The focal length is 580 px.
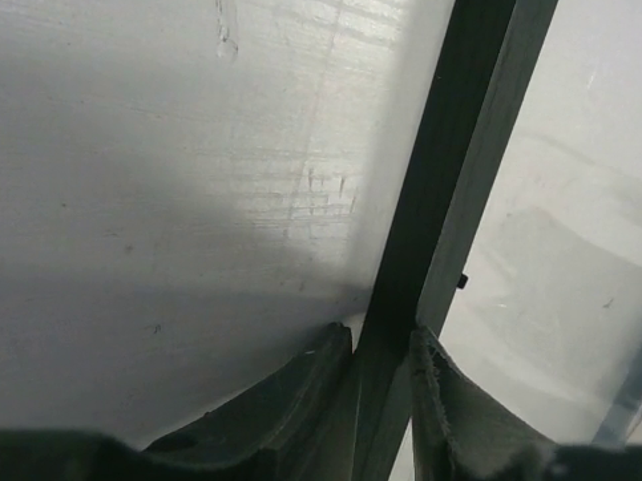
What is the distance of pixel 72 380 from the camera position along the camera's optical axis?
0.108 metres

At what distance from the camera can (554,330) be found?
25.5 centimetres

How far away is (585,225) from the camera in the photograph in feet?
0.725

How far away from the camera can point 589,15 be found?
154 mm

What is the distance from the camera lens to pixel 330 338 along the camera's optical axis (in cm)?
12.8

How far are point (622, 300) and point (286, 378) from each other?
0.874ft

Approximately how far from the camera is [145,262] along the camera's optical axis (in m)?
0.105

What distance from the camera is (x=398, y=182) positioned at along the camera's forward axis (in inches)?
5.39

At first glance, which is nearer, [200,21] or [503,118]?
[200,21]

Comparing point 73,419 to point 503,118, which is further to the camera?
point 503,118

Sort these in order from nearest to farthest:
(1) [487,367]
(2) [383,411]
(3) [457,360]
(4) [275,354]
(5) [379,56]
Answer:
(5) [379,56] < (4) [275,354] < (2) [383,411] < (3) [457,360] < (1) [487,367]

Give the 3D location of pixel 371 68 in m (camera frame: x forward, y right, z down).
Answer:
(0.116, 0.010, -0.034)

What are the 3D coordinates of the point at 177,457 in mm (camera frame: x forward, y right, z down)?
(69, -17, 26)

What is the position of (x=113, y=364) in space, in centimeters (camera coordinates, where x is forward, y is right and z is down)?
(11.2, -3.8, 2.3)

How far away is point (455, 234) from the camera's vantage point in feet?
0.466

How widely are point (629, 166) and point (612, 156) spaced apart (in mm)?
22

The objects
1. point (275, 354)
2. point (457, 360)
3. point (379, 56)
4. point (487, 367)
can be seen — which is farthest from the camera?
point (487, 367)

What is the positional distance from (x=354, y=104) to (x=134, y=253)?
0.051 meters

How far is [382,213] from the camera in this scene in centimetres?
13.8

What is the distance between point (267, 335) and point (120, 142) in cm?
5.8

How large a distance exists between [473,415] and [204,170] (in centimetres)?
6.1

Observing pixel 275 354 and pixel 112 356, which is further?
pixel 275 354

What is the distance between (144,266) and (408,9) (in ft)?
0.231
